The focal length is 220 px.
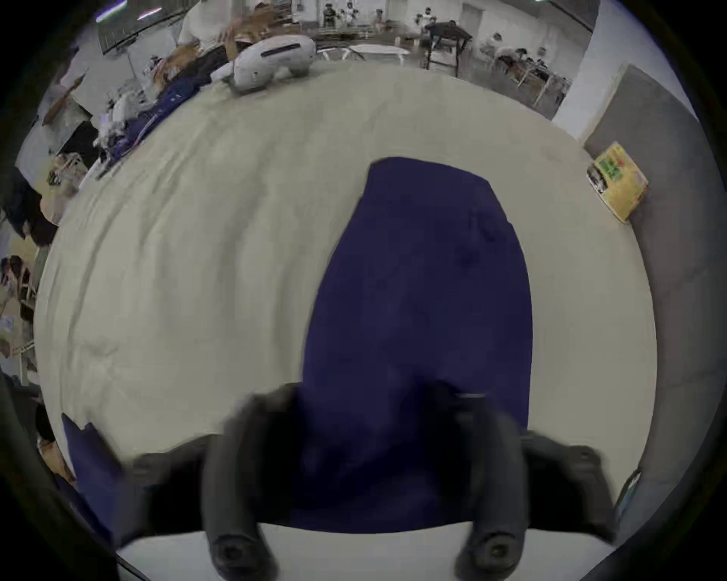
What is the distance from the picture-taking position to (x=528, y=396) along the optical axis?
0.305ft

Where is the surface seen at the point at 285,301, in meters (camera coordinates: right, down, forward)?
(-0.043, 0.005, 0.113)

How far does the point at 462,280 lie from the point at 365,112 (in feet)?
0.705

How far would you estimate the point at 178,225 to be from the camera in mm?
131

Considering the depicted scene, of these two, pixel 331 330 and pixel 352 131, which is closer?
pixel 331 330

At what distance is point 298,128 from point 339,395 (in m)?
0.236

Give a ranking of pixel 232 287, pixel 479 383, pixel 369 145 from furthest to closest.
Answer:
pixel 369 145
pixel 232 287
pixel 479 383

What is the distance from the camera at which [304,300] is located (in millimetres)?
113

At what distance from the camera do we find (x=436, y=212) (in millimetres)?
124

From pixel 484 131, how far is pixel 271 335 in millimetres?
311

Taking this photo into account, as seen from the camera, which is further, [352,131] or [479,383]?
[352,131]

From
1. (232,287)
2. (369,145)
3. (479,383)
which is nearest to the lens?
(479,383)

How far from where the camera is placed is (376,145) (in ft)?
0.531

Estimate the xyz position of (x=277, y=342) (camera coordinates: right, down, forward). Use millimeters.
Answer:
(-45, 27, 106)

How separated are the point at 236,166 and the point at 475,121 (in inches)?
11.44

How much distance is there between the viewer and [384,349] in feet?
0.324

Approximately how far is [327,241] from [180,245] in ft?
0.391

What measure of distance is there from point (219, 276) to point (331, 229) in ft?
0.256

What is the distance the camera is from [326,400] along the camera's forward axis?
89mm

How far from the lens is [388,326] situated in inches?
3.99

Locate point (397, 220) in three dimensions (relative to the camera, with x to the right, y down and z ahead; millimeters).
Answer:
(20, -42, 121)

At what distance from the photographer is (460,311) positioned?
106 millimetres
